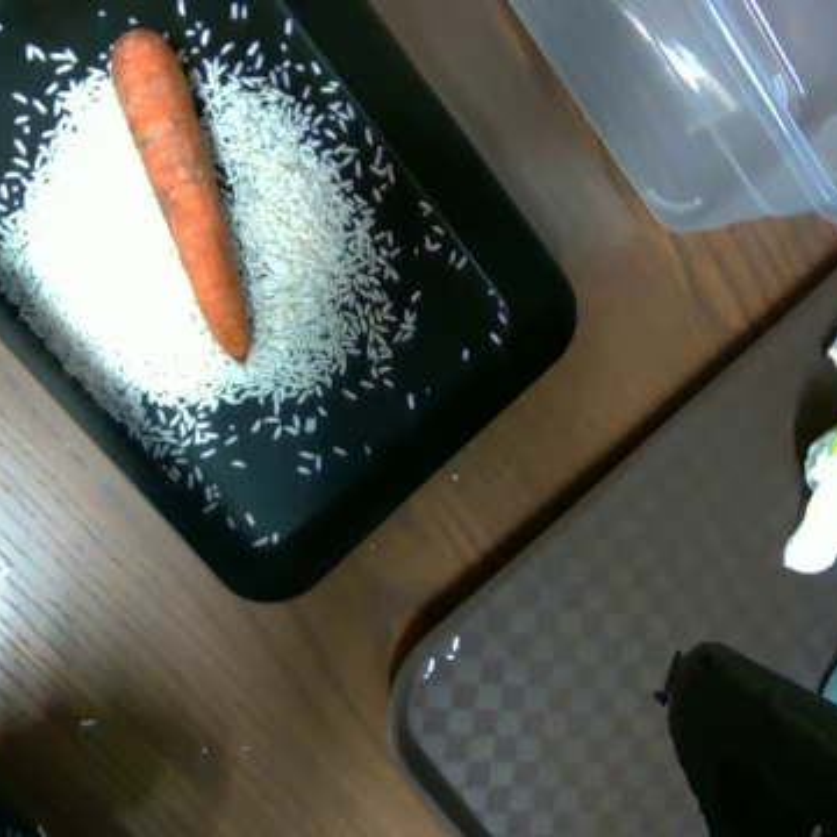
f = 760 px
Centering the tool tip on the black tray near (501, 298) calls for a sideways translation of eight centimetres right.
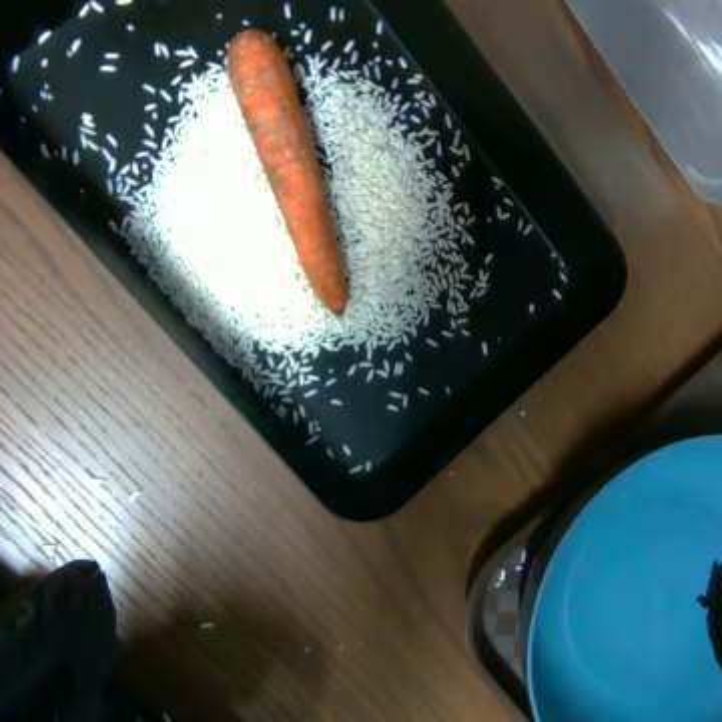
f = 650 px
Centering the tool tip on the black tray near (564, 257) calls for a sideways translation of eight centimetres right.
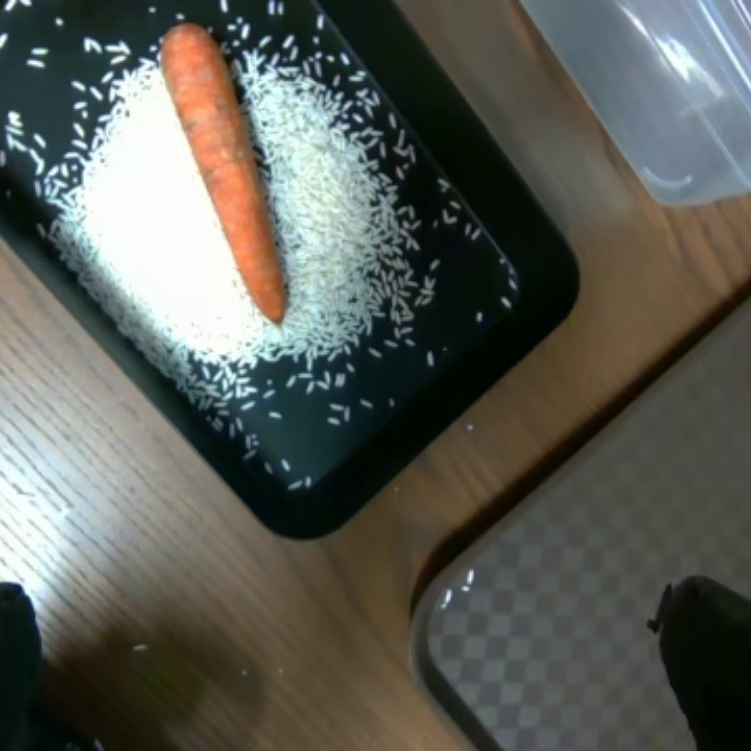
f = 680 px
Centering the tool tip on the black tray near (514, 263) calls for a sideways translation of nine centimetres right.
